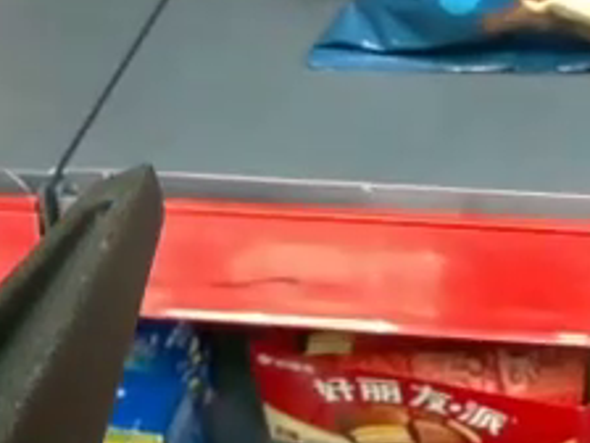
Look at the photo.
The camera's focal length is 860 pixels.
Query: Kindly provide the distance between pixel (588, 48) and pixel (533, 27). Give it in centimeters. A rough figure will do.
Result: 3 cm
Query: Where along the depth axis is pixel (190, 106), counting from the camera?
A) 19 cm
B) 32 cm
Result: B
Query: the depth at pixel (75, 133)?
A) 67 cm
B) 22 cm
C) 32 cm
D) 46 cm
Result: C
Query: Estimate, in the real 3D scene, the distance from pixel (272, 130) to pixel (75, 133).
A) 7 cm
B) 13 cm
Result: A
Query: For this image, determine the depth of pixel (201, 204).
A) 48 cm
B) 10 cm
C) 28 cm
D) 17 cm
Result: C
